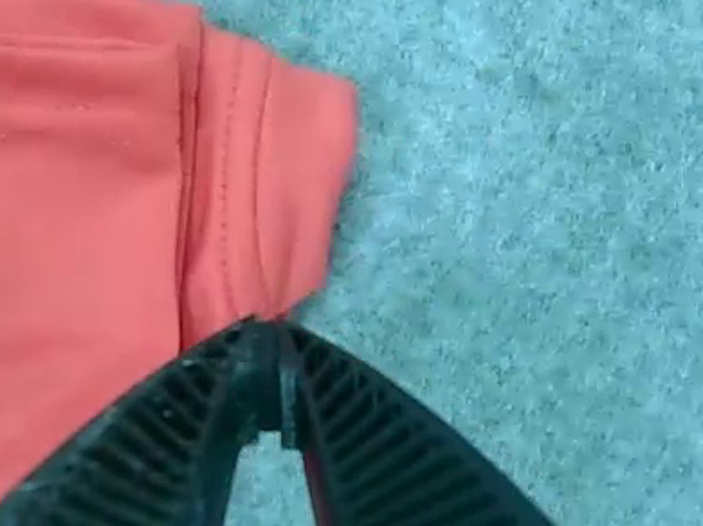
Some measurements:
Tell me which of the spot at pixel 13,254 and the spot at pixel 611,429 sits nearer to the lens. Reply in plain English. Comparing the spot at pixel 13,254 with the spot at pixel 611,429, the nearer to the camera is the spot at pixel 13,254.
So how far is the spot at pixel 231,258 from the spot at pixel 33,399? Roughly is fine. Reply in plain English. In the real scene, the spot at pixel 231,258 and the spot at pixel 33,399 are separated by 5 cm, point to point.
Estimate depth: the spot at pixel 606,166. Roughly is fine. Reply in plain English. The spot at pixel 606,166 lies at roughly 22 cm from the camera.
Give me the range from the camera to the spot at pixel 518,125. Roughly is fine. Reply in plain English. The spot at pixel 518,125 is at a depth of 21 cm.
